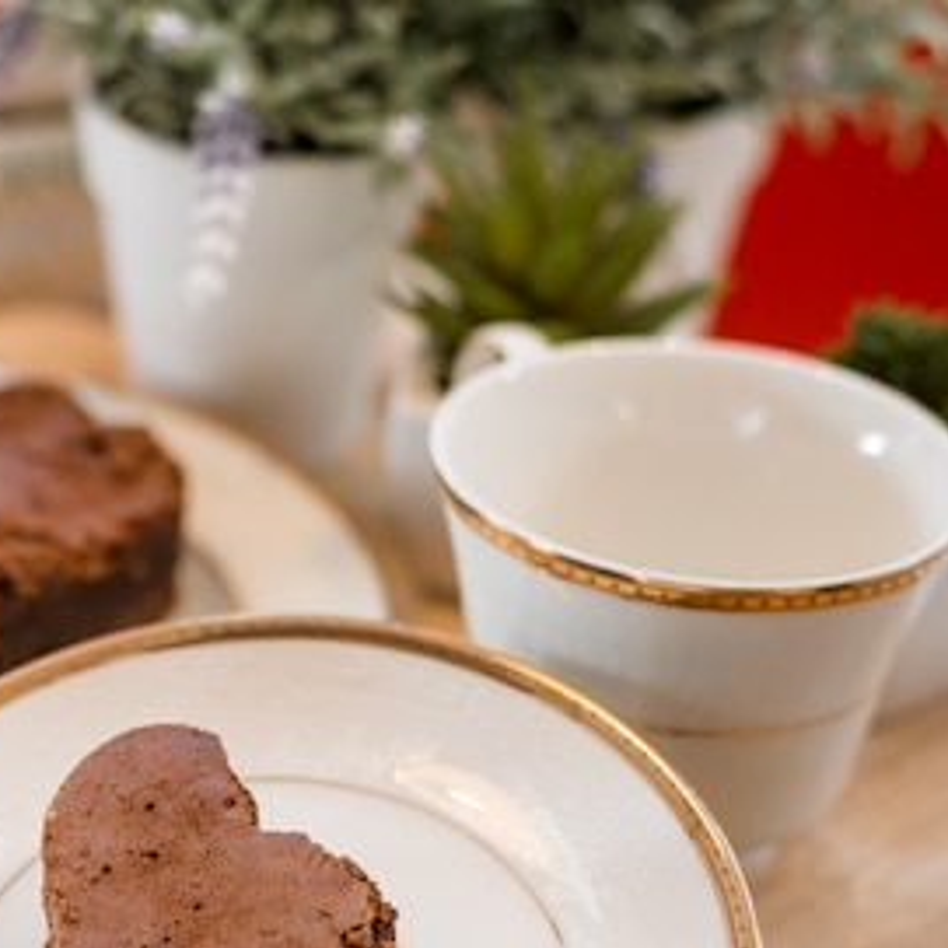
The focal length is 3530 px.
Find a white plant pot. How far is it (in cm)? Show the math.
Position in the image: (267, 299)
Edges: (78, 117), (372, 411)
Span in pixels = sqrt((372 - 78)^2 + (411 - 117)^2) = 416 px
Actual span: about 8.8 cm
Depth = focal length * actual span / span in pixels = 3530 * 8.8 / 416 = 74.7 cm
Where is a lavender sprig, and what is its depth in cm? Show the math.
Position in the image: (222, 190)
Edges: (204, 306), (232, 85)
Span in pixels = sqrt((232 - 204)^2 + (306 - 85)^2) = 223 px
Actual span: about 4.3 cm
Depth = focal length * actual span / span in pixels = 3530 * 4.3 / 223 = 68.1 cm
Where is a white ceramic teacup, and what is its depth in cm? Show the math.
Position in the image: (704, 543)
Edges: (460, 383), (886, 669)
Span in pixels = sqrt((886 - 460)^2 + (669 - 383)^2) = 513 px
Actual span: about 9.0 cm
Depth = focal length * actual span / span in pixels = 3530 * 9.0 / 513 = 61.9 cm
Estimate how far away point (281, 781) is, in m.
0.593
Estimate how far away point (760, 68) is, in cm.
73.4
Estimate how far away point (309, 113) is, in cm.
70.7
